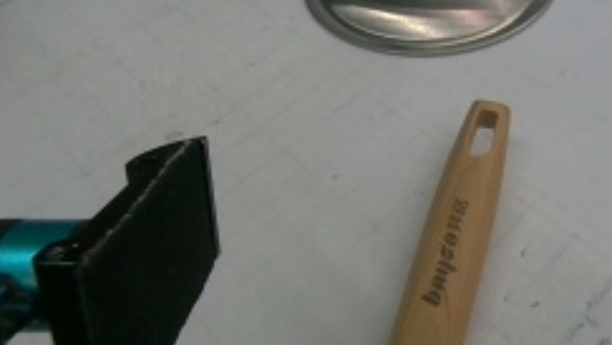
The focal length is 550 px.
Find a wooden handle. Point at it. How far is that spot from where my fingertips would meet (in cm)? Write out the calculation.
Where the fingertips would meet: at (420, 175), depth: about 11.2 cm
Wooden handle: at (454, 245), depth: about 18.2 cm
Forward = object depth - fingertip depth = 18.2 - 11.2 = 7.0 cm
Right of the fingertips: about 1.7 cm
Down from the fingertips: about 2.8 cm
Total distance = sqrt(forward^2 + right^2 + down^2) = sqrt(7.0^2 + 1.7^2 + 2.8^2) = 7.7 cm
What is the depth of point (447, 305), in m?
0.171
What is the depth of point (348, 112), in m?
0.256
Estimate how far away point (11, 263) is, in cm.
6.9
